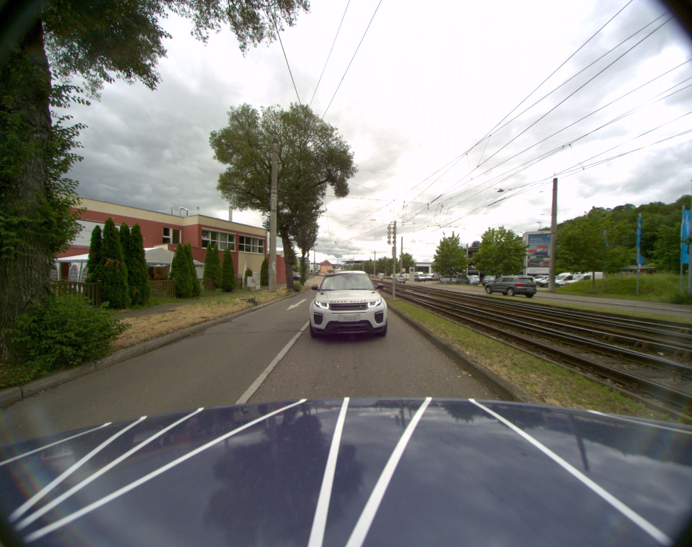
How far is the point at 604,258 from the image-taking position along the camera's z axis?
21.3 metres

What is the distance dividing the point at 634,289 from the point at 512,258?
1214 cm

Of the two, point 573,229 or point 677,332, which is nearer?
point 677,332

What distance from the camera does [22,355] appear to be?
3530mm

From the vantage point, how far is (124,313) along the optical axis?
9.57 meters

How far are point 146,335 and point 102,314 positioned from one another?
165 centimetres

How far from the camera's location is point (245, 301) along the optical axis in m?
11.9

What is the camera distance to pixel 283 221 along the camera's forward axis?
19845mm

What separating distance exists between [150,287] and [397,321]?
37.3ft

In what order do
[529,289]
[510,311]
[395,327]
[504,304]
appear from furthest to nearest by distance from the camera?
1. [529,289]
2. [504,304]
3. [510,311]
4. [395,327]

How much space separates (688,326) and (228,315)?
15557mm

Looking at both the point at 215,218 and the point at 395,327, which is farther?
the point at 215,218

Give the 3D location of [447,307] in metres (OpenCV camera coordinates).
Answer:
(5.26, 1.65, 12.72)

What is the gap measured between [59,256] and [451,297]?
1746 centimetres

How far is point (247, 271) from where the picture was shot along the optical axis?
2405 cm

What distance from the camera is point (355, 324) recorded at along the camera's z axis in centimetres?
518

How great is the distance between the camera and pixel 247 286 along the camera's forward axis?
24434 millimetres

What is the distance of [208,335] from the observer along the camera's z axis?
7.03m

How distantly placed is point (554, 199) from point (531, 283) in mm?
12307

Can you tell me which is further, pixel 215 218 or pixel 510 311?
pixel 215 218

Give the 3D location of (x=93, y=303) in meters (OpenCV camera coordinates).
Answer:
(-9.30, 0.98, 8.91)

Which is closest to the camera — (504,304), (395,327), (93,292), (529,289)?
(395,327)

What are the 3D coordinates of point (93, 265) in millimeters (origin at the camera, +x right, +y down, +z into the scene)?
(-9602, -398, 9176)
